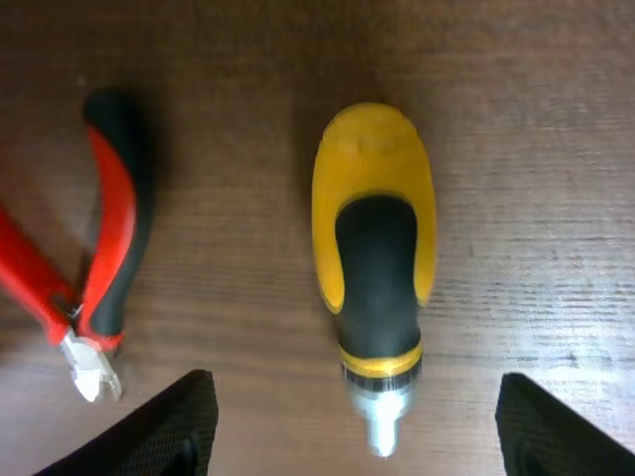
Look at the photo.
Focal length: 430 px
<question>Would a stick that only spans the distance from the camera to the screwdriver at (373, 184) be long enough to touch the orange-handled pliers at (82, 325) from the camera?</question>
<answer>No</answer>
<question>Sweeping across the image from its right edge, which of the screwdriver at (373, 184) or the orange-handled pliers at (82, 325) would the gripper draw level with first?</question>
<answer>The screwdriver</answer>
<question>Taking the top-left corner as the origin, which would have the minimum y pixel coordinate, the orange-handled pliers at (82, 325) or the screwdriver at (373, 184)?</question>
<answer>The screwdriver</answer>
<question>If a line-scan sensor read this frame column by column starting from the right edge, which would it capture first, the screwdriver at (373, 184) or the orange-handled pliers at (82, 325)?</question>
<answer>The screwdriver</answer>
<question>Printing this photo line by line beginning at the top, would the orange-handled pliers at (82, 325) start printing later than the screwdriver at (373, 184)?</question>
<answer>Yes</answer>
